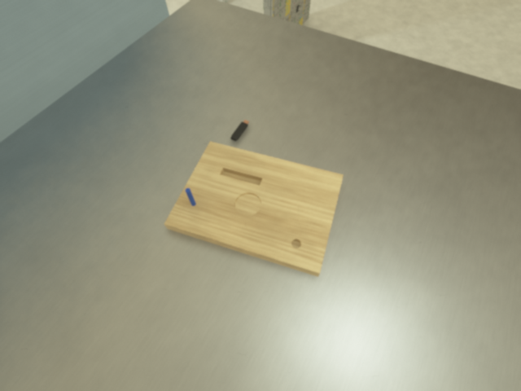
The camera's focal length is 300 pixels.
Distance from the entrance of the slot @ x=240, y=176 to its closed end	9 millimeters
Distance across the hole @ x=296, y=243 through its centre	11 millimeters
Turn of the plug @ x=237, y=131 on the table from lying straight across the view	63°
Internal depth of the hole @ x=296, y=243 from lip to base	6 millimeters
